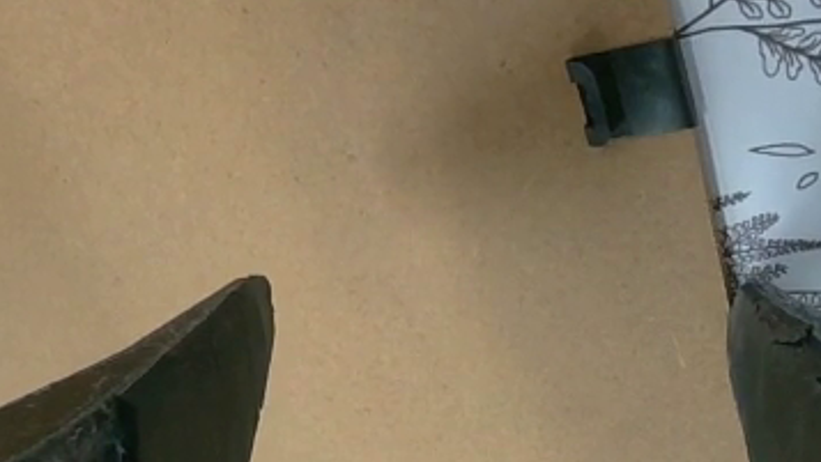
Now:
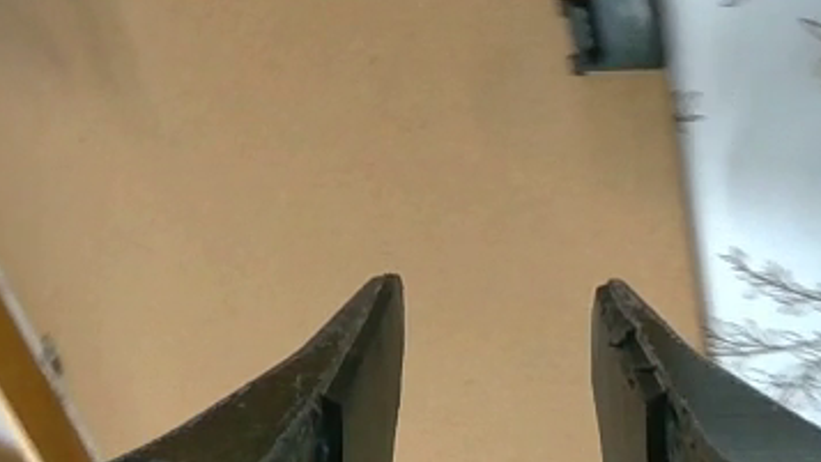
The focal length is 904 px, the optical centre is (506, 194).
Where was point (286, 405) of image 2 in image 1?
on the gripper
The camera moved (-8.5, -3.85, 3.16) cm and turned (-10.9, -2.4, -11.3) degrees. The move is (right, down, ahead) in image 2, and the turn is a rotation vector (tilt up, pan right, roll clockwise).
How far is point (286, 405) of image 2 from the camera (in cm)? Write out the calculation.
Same point in image 1: it moves with the camera, so can't triangulate
Estimated depth ≈ 9.2 cm
